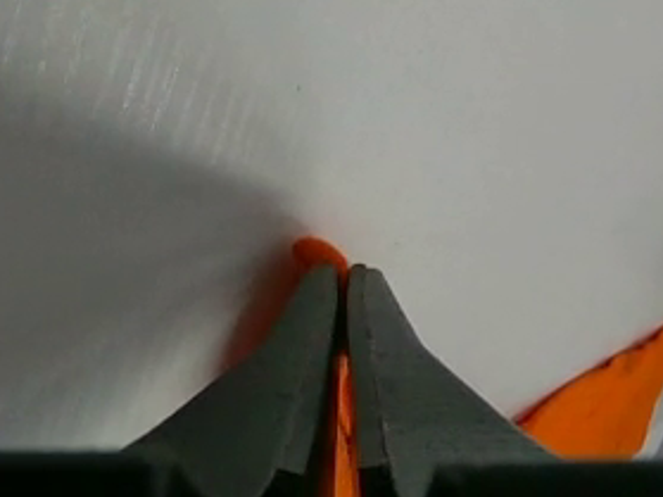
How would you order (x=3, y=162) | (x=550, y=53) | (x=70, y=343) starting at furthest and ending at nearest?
(x=550, y=53) → (x=70, y=343) → (x=3, y=162)

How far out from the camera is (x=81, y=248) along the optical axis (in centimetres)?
11.9

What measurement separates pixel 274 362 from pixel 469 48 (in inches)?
3.91

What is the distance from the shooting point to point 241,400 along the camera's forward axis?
0.092 m

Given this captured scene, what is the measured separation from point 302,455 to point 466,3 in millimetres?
115

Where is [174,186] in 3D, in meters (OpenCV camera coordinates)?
(-0.021, -0.009, 0.128)

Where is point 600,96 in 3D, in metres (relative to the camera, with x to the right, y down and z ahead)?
(0.077, -0.043, 0.262)

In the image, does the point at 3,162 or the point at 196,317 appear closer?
the point at 3,162

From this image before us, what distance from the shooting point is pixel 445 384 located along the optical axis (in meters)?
0.096

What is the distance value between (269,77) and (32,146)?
0.133ft

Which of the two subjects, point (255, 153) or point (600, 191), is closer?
point (255, 153)

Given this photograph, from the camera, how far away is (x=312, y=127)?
149 mm

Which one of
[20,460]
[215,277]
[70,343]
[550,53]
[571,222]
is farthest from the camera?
[571,222]

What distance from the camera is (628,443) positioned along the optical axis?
58.7cm

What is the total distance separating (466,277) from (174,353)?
0.352ft

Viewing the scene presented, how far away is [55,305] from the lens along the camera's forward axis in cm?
12.0

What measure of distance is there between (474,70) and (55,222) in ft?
0.333

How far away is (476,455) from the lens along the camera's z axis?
0.078 meters

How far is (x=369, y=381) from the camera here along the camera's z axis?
9.6 cm

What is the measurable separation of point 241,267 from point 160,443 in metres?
0.071

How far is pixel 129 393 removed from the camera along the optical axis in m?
0.142

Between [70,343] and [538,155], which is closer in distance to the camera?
[70,343]

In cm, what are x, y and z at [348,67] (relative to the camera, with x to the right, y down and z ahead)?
(0.3, -2.9, 14.9)
